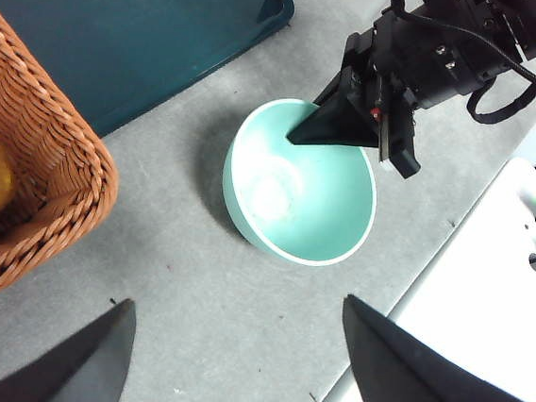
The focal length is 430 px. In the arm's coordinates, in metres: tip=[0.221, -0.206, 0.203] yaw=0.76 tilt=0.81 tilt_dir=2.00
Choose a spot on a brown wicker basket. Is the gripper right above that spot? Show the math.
Brown wicker basket: pixel (56, 188)
Spot straight below the gripper: (155, 353)
Offset right in the picture ≈ -0.071 m
Offset up in the picture ≈ 0.092 m
Picture right, in the arm's axes = (cos(yaw), sin(yaw)) = (cos(0.76), sin(0.76)) = (0.725, 0.689)
Picture up, in the arm's axes = (-sin(yaw), cos(yaw)) = (-0.689, 0.725)
Move = offset right × picture right + offset up × picture up = -0.071 × (0.725, 0.689) + 0.092 × (-0.689, 0.725) = (-0.115, 0.018) m
Target = tip + move = (0.221, -0.206) + (-0.115, 0.018) = (0.106, -0.188) m
Distance to move = √((-0.115)² + 0.018²) = 0.116 m
Lined up (within 0.02 m)? 0.116 ≥ 0.02, so no
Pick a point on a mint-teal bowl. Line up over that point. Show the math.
Mint-teal bowl: pixel (309, 192)
Spot straight below the gripper: (155, 353)
Offset right in the picture ≈ 0.121 m
Offset up in the picture ≈ 0.132 m
Picture right, in the arm's axes = (cos(yaw), sin(yaw)) = (cos(0.76), sin(0.76)) = (0.725, 0.689)
Picture up, in the arm's axes = (-sin(yaw), cos(yaw)) = (-0.689, 0.725)
Move = offset right × picture right + offset up × picture up = 0.121 × (0.725, 0.689) + 0.132 × (-0.689, 0.725) = (-0.003, 0.179) m
Target = tip + move = (0.221, -0.206) + (-0.003, 0.179) = (0.218, -0.027) m
Distance to move = √((-0.003)² + 0.179²) = 0.179 m
Lined up to begin with (within 0.02 m)? 0.179 ≥ 0.02, so no
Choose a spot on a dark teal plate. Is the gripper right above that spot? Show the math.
Dark teal plate: pixel (141, 36)
Spot straight below the gripper: (155, 353)
Offset right in the picture ≈ -0.031 m
Offset up in the picture ≈ 0.239 m
Picture right, in the arm's axes = (cos(yaw), sin(yaw)) = (cos(0.76), sin(0.76)) = (0.725, 0.689)
Picture up, in the arm's axes = (-sin(yaw), cos(yaw)) = (-0.689, 0.725)
Move = offset right × picture right + offset up × picture up = -0.031 × (0.725, 0.689) + 0.239 × (-0.689, 0.725) = (-0.187, 0.152) m
Target = tip + move = (0.221, -0.206) + (-0.187, 0.152) = (0.034, -0.054) m
Distance to move = √((-0.187)² + 0.152²) = 0.241 m
Lined up (within 0.02 m)? 0.241 ≥ 0.02, so no
